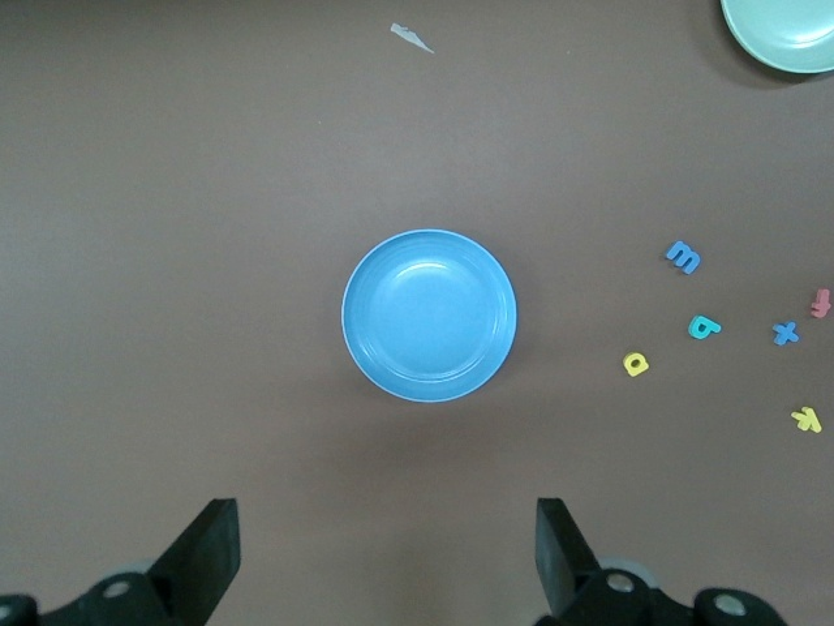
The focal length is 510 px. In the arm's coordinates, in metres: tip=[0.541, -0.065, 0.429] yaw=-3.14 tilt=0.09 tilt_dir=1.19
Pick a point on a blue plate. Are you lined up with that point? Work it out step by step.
Blue plate: pixel (430, 300)
Going straight down, the gripper lands at: (424, 309)
Offset right in the image ≈ 0.007 m
Offset up in the image ≈ 0.010 m
Image right, in the arm's axes = (cos(yaw), sin(yaw)) = (cos(-3.14), sin(-3.14)) = (-1.000, -0.002)
Image up, in the arm's axes = (-sin(yaw), cos(yaw)) = (0.002, -1.000)
Move = offset right × image right + offset up × image up = 0.007 × (-1.000, -0.002) + 0.010 × (0.002, -1.000) = (-0.007, -0.010) m
Goal = tip + move = (0.541, -0.065) + (-0.007, -0.010) = (0.534, -0.075) m
Length of the move = √((-0.007)² + (-0.010)²) = 0.012 m
Lined up (within 0.02 m)? 0.012 < 0.02, so yes
